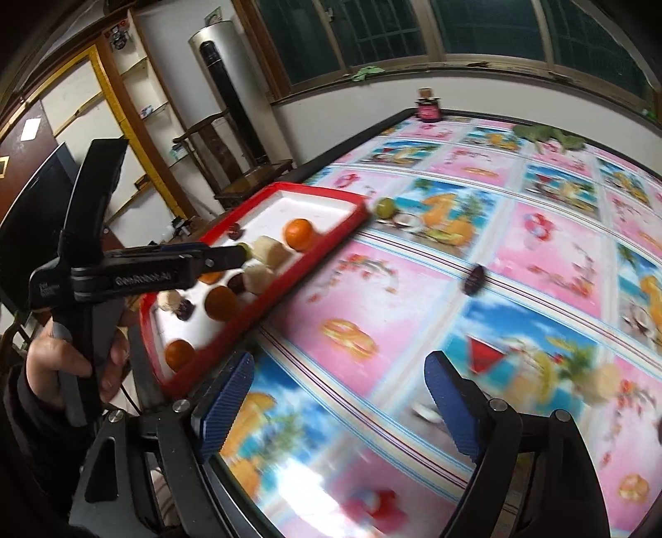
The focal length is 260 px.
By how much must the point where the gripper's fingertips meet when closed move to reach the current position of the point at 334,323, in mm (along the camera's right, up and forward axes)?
(-4, 4, 85)

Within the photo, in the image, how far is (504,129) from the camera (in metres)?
0.395

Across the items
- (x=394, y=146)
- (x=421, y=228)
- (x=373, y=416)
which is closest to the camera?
(x=373, y=416)

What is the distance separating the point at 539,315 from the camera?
0.508 ft

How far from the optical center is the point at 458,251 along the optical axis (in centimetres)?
22.4

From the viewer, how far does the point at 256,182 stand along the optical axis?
1381 mm

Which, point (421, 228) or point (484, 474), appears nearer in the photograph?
point (484, 474)

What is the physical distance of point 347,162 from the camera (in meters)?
0.447

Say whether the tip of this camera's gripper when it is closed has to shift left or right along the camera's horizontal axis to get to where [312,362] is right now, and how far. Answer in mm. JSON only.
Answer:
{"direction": "left", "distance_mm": 22}

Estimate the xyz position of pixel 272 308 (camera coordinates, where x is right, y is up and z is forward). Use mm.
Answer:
(-66, -24, 249)

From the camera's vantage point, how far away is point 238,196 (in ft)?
4.465

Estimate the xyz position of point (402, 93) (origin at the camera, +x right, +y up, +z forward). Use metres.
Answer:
(0.364, 1.086, 1.110)

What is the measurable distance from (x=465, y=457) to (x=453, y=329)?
9.5 cm

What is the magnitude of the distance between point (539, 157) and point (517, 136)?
0.108 m

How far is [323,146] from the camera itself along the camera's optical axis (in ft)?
5.927

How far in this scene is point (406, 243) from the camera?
25.2 centimetres

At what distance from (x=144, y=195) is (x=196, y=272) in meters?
2.058

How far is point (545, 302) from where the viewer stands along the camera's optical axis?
0.159 meters

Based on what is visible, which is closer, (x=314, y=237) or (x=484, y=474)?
(x=484, y=474)

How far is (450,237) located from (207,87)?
215.4 cm

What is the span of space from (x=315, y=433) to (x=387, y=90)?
1616 mm

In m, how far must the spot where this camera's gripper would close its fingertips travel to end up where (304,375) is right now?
0.074

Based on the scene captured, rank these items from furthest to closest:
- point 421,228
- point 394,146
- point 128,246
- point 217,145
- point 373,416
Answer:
point 128,246
point 217,145
point 394,146
point 421,228
point 373,416

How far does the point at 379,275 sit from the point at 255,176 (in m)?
1.537

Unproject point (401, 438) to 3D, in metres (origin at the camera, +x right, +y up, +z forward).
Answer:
(0.040, -0.098, 0.138)

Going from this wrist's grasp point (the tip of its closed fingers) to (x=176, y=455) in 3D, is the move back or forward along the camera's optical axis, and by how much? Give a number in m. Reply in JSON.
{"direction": "back", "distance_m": 0.082}
